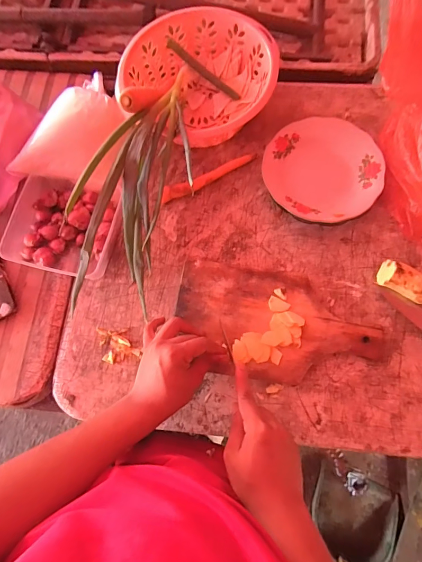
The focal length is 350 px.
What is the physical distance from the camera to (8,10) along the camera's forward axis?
25.60 inches

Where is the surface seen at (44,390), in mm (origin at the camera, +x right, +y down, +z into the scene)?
(-245, 161, 515)

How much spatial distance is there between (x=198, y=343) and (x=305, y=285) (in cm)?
18.9

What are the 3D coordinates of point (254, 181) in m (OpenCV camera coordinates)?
(0.073, -0.164, 0.586)

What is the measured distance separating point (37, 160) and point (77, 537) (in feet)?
1.618

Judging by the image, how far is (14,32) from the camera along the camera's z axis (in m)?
0.675

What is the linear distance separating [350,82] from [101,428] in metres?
0.672

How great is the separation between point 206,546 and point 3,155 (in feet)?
1.828

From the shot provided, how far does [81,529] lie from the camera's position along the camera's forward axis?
263 millimetres

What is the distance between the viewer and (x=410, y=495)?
3.631 ft

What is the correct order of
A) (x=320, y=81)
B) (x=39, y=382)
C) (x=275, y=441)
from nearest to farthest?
(x=275, y=441), (x=39, y=382), (x=320, y=81)

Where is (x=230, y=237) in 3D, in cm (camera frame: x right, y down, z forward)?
(3.1, -7.0, 56.4)

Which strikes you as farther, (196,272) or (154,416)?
(196,272)

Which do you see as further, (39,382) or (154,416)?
(39,382)

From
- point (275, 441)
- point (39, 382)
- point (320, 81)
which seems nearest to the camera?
point (275, 441)

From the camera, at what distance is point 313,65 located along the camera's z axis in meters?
0.614

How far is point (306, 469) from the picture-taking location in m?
1.182

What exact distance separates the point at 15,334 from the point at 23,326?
0.053ft

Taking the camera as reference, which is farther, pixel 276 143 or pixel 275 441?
pixel 276 143

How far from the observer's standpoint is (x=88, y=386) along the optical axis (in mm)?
512

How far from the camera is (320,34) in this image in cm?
64.1

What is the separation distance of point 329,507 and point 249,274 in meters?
1.018

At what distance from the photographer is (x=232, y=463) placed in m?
0.398
